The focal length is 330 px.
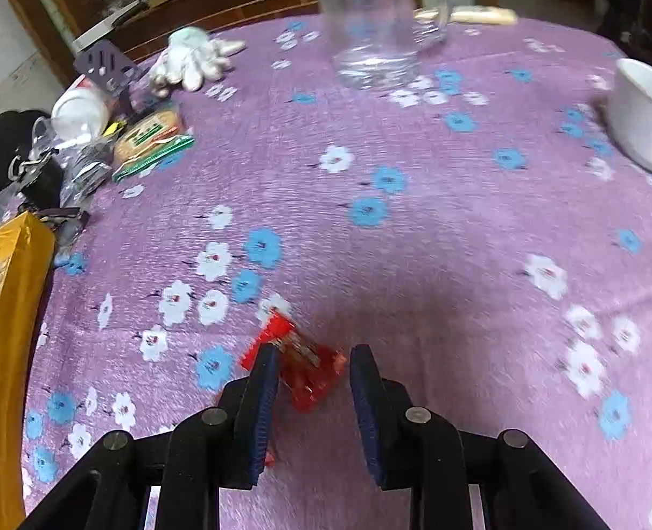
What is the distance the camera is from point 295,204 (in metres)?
0.196

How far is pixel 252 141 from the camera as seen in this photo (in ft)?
0.790

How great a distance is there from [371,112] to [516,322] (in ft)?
0.601

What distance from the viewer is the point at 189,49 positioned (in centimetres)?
32.6

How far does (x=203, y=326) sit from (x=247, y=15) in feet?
3.330

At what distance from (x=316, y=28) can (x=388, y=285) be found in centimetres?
35.7

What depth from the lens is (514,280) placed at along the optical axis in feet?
0.473

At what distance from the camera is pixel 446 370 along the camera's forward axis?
0.130 m

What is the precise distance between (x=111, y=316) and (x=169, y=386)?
70 millimetres

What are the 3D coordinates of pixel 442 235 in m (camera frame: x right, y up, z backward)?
(0.061, 0.016, -0.166)

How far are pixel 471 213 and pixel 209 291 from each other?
15.1 centimetres

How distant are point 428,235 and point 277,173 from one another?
0.109m

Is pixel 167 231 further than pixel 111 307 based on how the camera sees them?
Yes

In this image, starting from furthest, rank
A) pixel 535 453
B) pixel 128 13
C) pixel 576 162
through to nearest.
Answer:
pixel 128 13
pixel 576 162
pixel 535 453

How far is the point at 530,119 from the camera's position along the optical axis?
0.657ft

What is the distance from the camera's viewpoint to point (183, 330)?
16.4 cm

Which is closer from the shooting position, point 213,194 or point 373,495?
point 373,495

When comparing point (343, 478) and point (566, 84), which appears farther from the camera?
point (566, 84)

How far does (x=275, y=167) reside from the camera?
0.219 meters

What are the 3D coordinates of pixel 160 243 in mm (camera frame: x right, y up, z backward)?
(-110, 14, -201)

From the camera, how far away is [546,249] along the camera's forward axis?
0.485 ft

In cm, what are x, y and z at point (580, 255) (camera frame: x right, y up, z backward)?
(13.8, 0.5, -14.1)

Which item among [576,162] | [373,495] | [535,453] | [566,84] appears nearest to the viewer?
[535,453]
